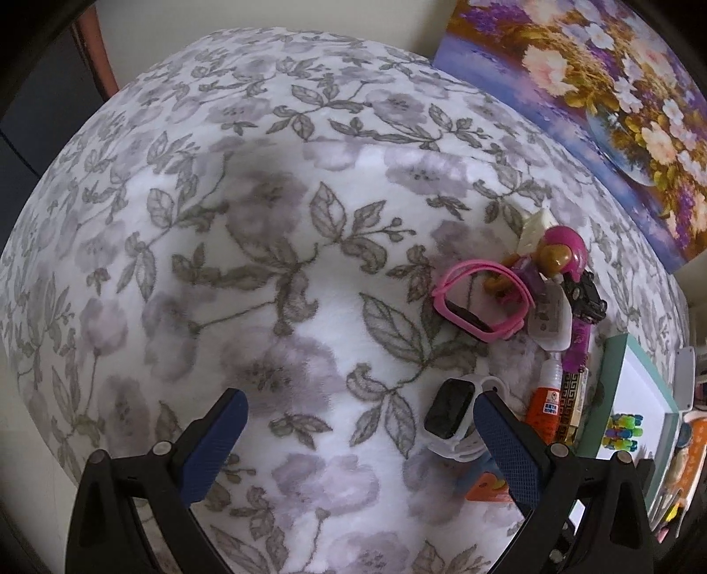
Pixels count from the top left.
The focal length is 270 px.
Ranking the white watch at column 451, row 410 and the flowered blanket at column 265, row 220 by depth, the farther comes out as the flowered blanket.
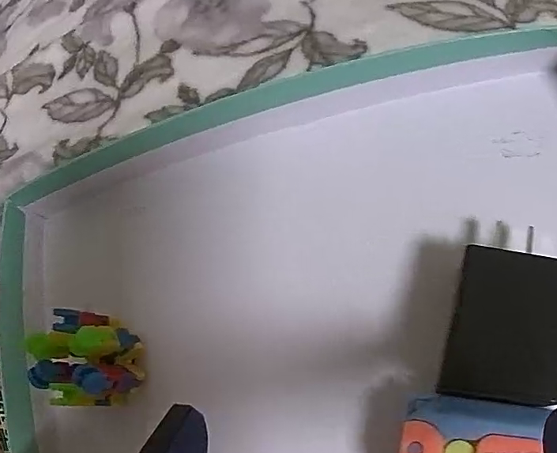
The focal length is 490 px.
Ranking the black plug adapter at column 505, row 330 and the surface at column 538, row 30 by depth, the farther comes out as the surface at column 538, row 30.
